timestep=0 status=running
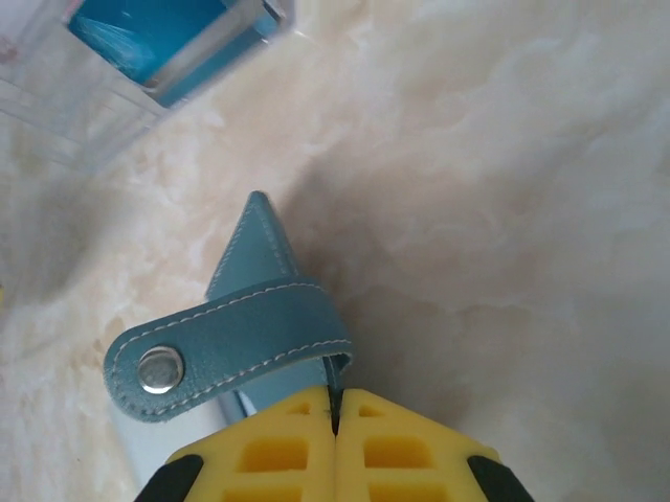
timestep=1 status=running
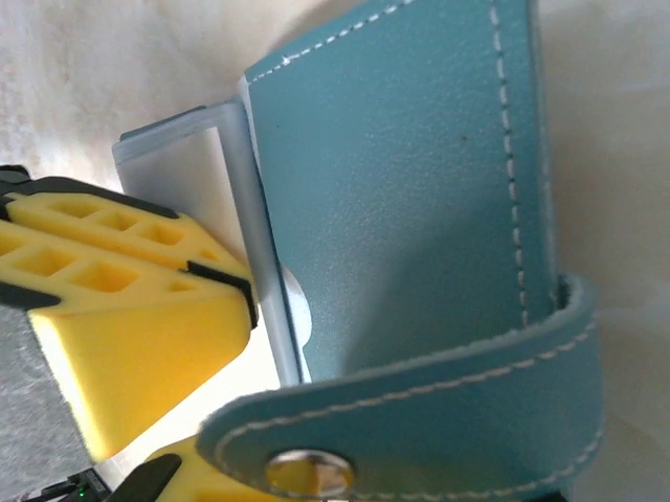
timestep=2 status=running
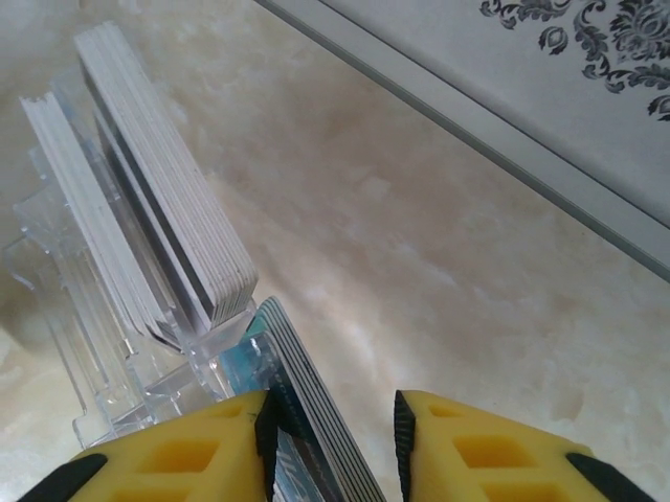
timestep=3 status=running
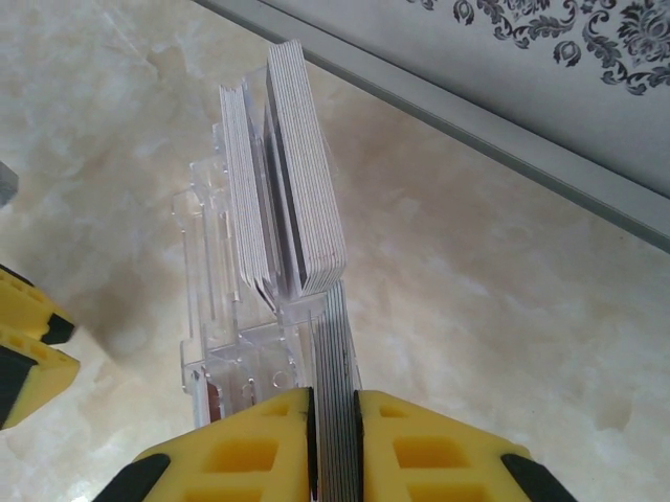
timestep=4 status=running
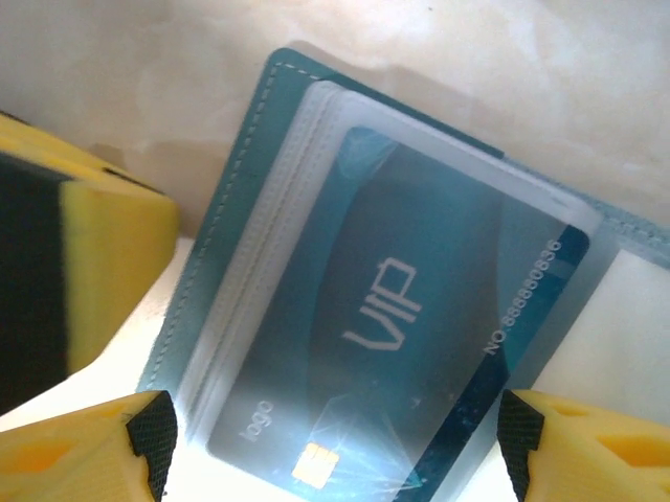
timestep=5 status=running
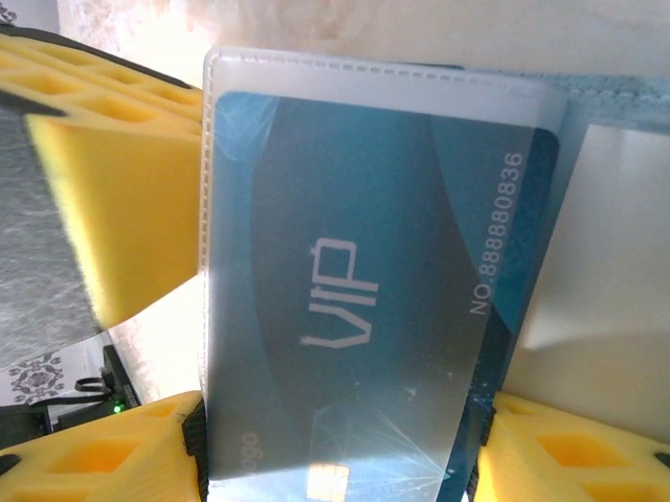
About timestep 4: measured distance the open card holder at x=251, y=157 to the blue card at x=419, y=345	57 mm
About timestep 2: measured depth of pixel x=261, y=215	221 mm
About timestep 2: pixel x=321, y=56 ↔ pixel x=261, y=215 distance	106 mm
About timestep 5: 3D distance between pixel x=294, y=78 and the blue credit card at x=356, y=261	31 mm
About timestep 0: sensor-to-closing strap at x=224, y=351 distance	88 mm
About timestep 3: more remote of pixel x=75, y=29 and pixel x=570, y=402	pixel x=75, y=29
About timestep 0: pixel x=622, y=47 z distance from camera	99 mm
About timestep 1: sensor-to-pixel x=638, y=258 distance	63 mm
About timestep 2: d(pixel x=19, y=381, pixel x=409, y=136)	239 mm
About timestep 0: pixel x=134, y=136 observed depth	247 mm
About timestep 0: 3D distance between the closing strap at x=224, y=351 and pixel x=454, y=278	67 mm
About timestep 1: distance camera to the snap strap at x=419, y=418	46 mm
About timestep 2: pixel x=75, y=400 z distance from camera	200 mm
